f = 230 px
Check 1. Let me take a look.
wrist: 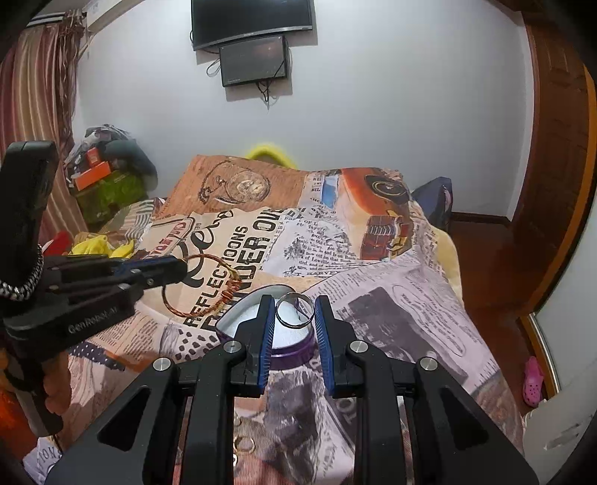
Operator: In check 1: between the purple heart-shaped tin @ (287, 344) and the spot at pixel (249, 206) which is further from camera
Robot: The spot at pixel (249, 206).
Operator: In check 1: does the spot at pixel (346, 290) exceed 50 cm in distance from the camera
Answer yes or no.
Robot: No
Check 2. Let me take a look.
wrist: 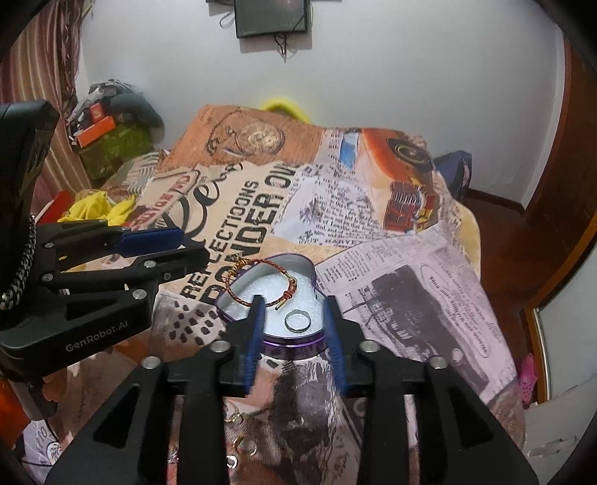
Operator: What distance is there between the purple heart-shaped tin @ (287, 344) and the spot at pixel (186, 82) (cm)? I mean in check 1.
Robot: Somewhere around 162.7 cm.
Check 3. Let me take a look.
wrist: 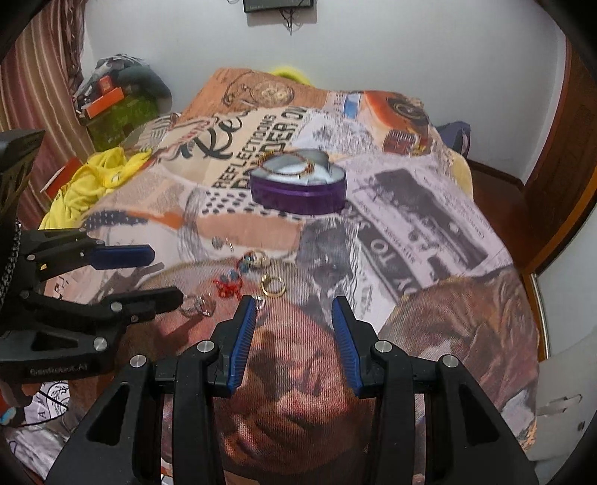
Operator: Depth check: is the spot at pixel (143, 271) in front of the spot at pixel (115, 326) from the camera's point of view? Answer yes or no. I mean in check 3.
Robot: No
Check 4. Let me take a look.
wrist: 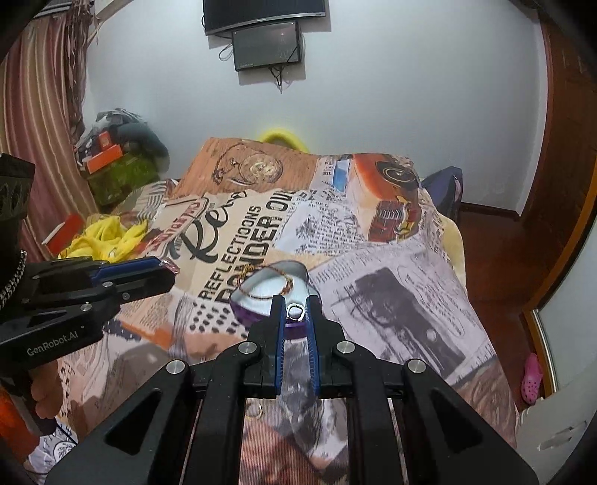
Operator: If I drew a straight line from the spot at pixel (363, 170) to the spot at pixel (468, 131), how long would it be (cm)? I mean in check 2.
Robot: It's about 122.2 cm.
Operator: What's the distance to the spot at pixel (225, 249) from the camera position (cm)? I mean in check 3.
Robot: Estimated at 20.7 cm.
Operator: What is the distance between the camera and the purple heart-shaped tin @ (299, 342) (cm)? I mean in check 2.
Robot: 16.1 cm or so.
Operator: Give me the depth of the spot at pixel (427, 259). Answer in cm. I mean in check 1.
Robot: That's 39.2 cm.
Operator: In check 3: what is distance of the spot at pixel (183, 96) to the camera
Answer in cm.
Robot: 130.4 cm.
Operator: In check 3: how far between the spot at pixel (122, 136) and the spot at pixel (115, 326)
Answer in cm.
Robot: I'd say 152.6 cm.
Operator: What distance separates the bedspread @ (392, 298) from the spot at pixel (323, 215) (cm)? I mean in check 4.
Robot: 20.5 cm or so.
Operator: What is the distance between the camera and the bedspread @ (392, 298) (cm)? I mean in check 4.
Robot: Depth: 25.6 cm.
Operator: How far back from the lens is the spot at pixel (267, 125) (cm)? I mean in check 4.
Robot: Maybe 132.6 cm.
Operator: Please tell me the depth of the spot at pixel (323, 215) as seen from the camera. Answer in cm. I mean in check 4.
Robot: It's 41.0 cm away.
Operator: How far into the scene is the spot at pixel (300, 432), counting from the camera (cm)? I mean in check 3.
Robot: 10.2 cm, roughly.
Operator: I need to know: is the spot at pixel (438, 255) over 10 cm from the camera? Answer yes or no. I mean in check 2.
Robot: Yes
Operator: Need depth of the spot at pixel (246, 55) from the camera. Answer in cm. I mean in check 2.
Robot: It's roughly 97.6 cm from the lens.
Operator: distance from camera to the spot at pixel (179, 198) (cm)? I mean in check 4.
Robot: 60.1 cm, roughly.
